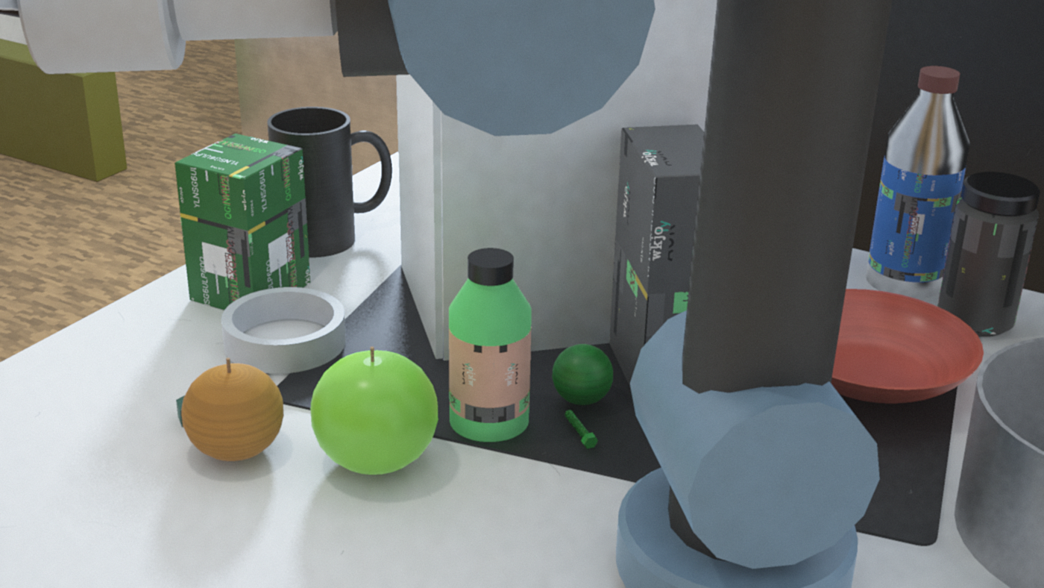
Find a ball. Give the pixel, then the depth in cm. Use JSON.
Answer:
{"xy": [582, 374], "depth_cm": 90.7}

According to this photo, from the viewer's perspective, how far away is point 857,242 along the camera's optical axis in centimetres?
139.4

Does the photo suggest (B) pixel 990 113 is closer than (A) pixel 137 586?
No

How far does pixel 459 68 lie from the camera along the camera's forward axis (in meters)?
0.52

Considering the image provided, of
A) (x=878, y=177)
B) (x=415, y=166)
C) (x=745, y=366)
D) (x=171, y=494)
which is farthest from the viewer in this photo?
(x=878, y=177)

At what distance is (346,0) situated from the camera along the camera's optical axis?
1.725 feet

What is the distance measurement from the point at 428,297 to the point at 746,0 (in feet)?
1.49

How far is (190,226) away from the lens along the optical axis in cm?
103.1

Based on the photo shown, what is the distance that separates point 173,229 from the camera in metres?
3.04

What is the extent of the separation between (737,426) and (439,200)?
0.34 m

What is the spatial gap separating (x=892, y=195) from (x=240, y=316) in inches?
20.74

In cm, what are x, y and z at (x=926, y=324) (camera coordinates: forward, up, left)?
(100.4, -2.4, -30.8)

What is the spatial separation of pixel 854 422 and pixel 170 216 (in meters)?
2.64

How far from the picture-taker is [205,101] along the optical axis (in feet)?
12.55

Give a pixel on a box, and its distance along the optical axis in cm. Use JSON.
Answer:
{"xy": [242, 219], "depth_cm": 100.1}

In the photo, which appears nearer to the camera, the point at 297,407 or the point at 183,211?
the point at 297,407

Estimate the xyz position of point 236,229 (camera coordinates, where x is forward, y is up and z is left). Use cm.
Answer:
(100.9, 4.9, 21.8)

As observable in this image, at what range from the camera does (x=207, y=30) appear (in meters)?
0.55

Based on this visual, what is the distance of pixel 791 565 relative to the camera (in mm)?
725
